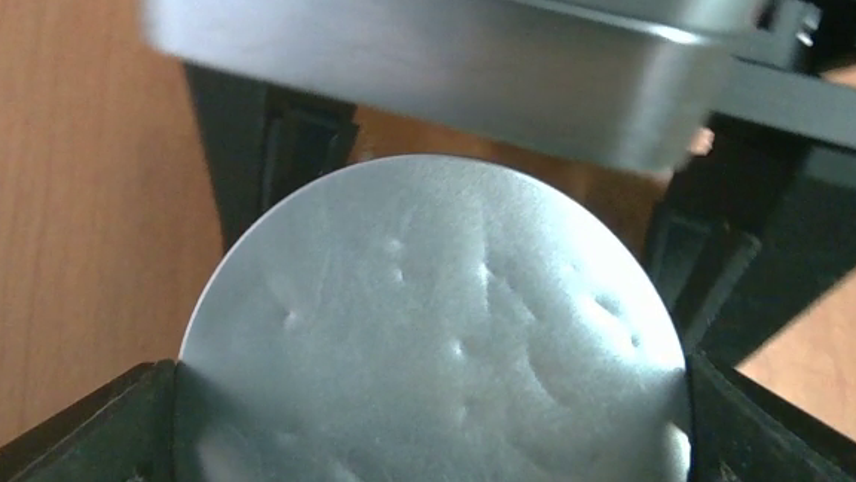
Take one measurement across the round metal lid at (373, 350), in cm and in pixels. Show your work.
Real size ≈ 7.9 cm
Edge pixels: (182, 350), (679, 350)
Size in pixels = 679 - 182 = 497 px
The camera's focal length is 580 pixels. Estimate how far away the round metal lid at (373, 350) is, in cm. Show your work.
Distance = focal length * real size / size in pixels = 580 * 7.9 / 497 = 9.2 cm
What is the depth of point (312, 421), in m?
0.091
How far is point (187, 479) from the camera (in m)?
0.090
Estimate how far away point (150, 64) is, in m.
0.173
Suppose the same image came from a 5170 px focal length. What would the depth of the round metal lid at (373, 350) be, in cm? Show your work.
Distance = focal length * real size / size in pixels = 5170 * 7.9 / 497 = 82.2 cm
